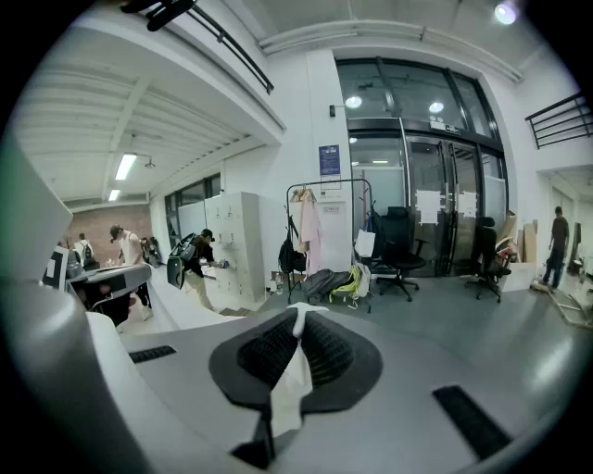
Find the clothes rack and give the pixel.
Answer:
(332, 181)

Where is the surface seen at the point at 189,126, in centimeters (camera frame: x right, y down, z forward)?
(-158.9, -160.7, 135.2)

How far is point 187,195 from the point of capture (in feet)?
10.57

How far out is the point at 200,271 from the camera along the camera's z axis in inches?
63.83

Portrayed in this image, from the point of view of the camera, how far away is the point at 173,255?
1399 millimetres

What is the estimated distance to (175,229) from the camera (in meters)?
3.60

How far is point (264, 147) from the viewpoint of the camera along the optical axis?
2139 millimetres

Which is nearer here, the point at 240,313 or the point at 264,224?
the point at 240,313

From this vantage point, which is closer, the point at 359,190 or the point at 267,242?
the point at 359,190

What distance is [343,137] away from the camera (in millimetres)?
1761

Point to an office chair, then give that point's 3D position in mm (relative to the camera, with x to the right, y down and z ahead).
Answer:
(398,250), at (1559, 187, 1958)

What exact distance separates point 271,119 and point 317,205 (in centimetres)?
148.0

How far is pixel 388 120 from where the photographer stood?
1678 millimetres

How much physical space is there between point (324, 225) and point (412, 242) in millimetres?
1613

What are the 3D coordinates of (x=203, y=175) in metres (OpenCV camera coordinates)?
(-2.269, -1.477, 2.714)

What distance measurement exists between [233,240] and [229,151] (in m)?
1.72

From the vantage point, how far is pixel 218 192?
2.78 m

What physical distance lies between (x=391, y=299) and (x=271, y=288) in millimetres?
2035
